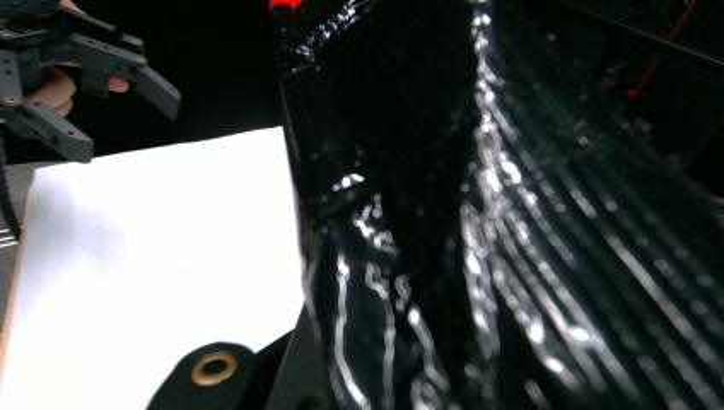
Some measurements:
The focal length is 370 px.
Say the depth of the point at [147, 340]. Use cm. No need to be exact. 34 centimetres
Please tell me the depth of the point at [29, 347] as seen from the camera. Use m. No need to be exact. 0.32 metres
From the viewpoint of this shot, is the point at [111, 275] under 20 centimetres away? Nope
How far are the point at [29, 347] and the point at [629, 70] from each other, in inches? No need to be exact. 77 inches
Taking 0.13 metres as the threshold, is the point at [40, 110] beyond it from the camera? Yep
